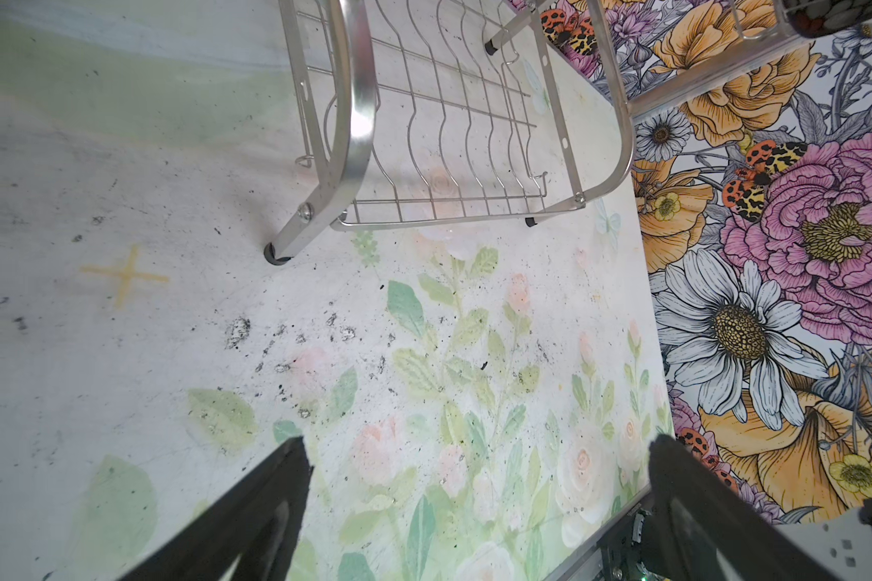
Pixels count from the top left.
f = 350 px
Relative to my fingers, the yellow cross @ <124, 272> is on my left.
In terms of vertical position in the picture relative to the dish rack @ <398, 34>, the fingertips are further down.
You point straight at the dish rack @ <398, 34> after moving 81 millimeters to the left and 122 millimeters up.
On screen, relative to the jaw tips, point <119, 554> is lower.
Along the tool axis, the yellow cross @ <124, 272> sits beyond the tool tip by 103 millimeters.
